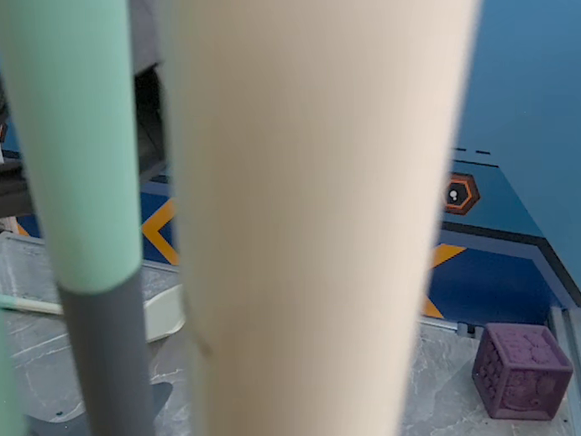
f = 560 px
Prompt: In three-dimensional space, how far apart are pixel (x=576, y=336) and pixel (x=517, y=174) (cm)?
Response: Just about 16.9 centimetres.

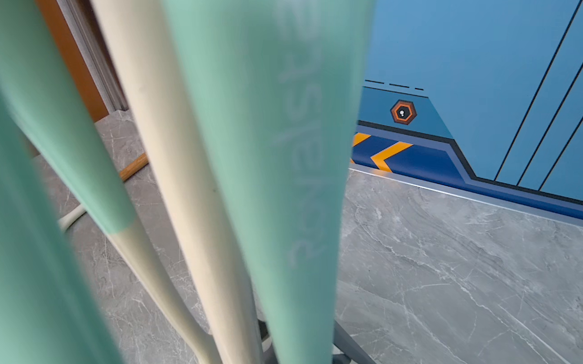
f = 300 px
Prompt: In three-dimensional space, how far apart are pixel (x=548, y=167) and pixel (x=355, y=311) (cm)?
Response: Just about 41.7 centimetres.

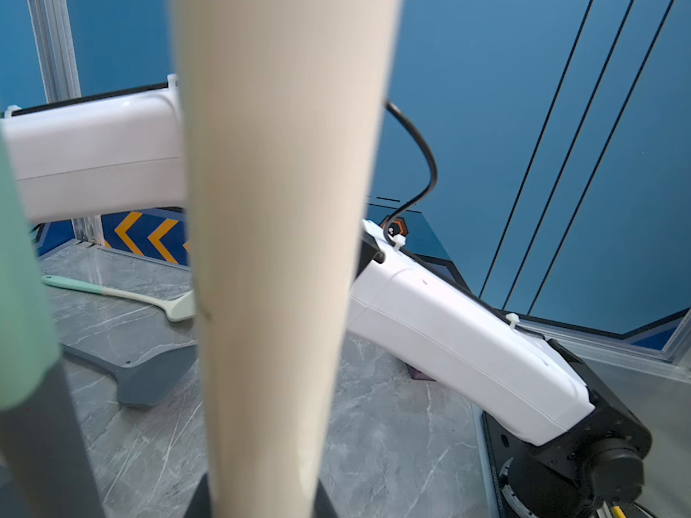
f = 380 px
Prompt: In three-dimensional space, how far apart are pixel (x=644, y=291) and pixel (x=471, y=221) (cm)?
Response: Just about 24.9 centimetres.

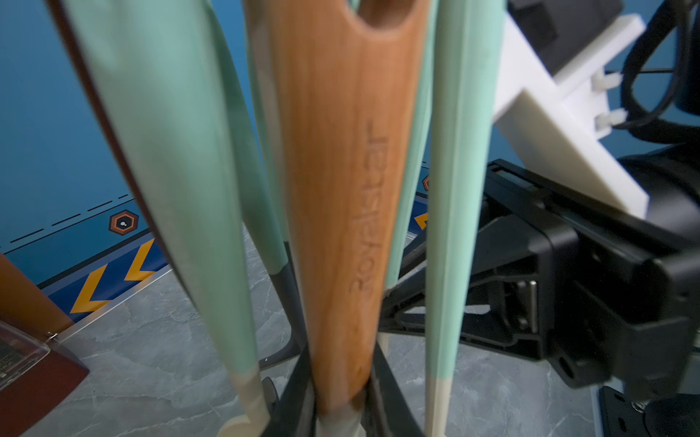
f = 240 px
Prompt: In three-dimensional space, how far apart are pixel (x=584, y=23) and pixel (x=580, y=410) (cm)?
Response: Just about 47.2 centimetres.

